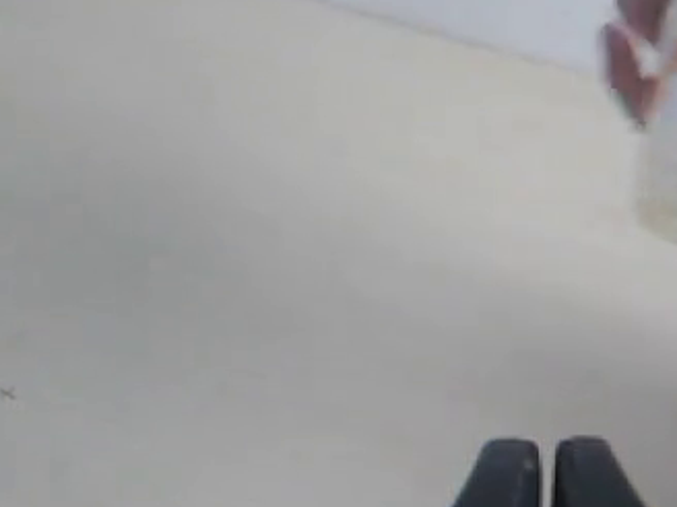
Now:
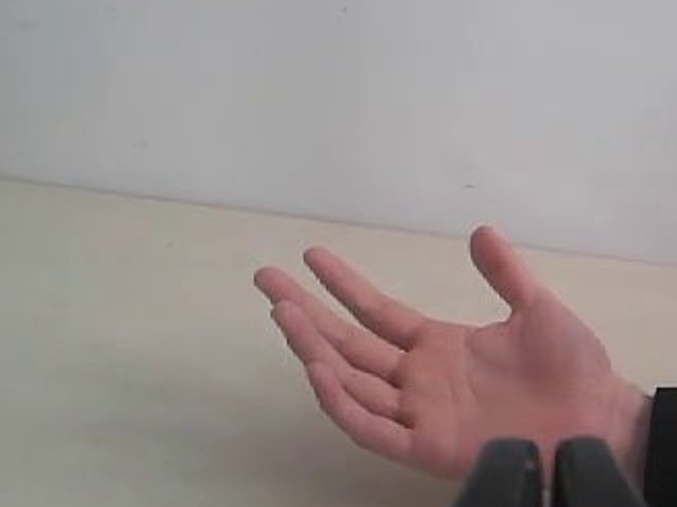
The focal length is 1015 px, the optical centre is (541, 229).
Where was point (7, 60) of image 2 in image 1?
out of view
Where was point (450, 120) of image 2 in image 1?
out of view
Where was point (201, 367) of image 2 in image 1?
[293, 197]
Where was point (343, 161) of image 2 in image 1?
out of view
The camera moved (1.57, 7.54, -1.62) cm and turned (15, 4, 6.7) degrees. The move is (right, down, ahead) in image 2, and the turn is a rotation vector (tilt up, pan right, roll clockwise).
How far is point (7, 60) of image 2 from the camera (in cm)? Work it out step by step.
In image 1: out of view, so can't triangulate
Estimated depth ≈ 72.8 cm
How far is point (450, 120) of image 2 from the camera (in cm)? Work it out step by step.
In image 1: out of view, so can't triangulate
Estimated depth ≈ 70.7 cm
